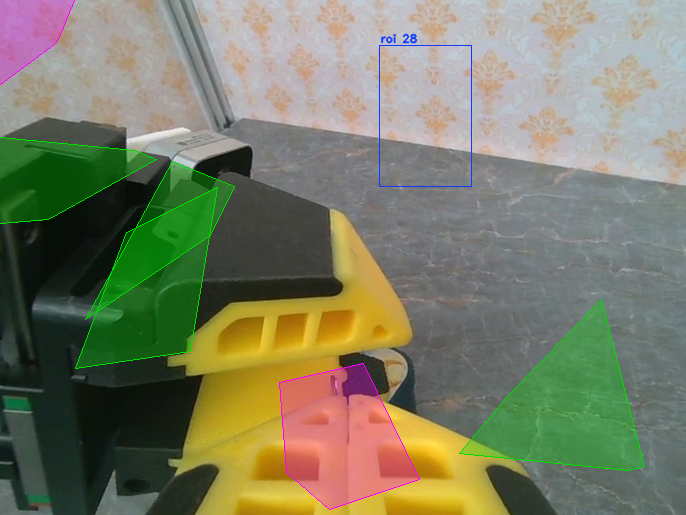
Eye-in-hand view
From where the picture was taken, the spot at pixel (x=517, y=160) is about 0.55 m away.
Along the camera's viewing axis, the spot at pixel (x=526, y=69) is 0.49 m out.
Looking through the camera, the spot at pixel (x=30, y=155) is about 0.08 m away.
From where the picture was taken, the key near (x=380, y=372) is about 0.14 m away.
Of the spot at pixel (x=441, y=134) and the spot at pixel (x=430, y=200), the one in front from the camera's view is the spot at pixel (x=430, y=200).
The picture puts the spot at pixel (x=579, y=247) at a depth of 0.42 m.
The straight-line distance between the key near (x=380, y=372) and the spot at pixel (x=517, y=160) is 0.48 m.
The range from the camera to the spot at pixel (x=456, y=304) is 0.40 m.
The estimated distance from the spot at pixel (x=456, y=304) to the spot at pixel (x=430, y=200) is 0.16 m.
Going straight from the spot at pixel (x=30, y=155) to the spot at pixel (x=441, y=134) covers 0.57 m.
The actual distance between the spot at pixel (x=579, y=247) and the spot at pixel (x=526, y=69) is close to 0.22 m.
